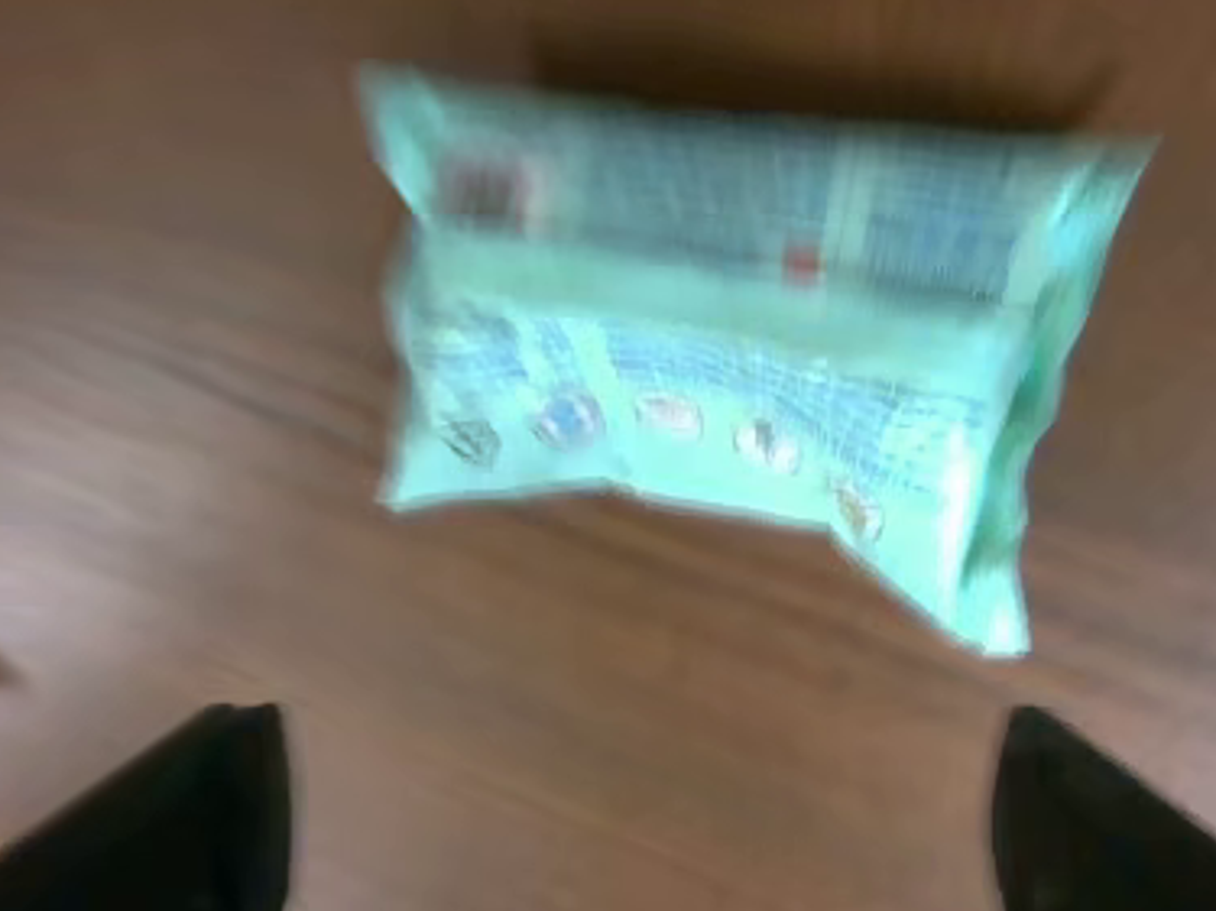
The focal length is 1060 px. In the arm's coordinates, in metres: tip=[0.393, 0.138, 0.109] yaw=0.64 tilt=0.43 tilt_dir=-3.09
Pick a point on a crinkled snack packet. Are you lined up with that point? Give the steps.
Crinkled snack packet: pixel (737, 312)
Where the gripper would land: (806, 484)
Gap right in the picture ≈ -0.010 m
Gap up in the picture ≈ 0.031 m
Picture right, in the arm's axes = (cos(yaw), sin(yaw)) = (cos(0.64), sin(0.64)) = (0.802, 0.597)
Picture up, in the arm's axes = (-sin(yaw), cos(yaw)) = (-0.597, 0.802)
Move = gap right * picture right + gap up * picture up = -0.010 * (0.802, 0.597) + 0.031 * (-0.597, 0.802) = (-0.027, 0.019) m
Goal = tip + move = (0.393, 0.138) + (-0.027, 0.019) = (0.366, 0.157) m
Length of the move = sqrt((-0.027)^2 + 0.019^2) = 0.033 m
Lined up (within 0.02 m)? 0.033 >= 0.02, so no
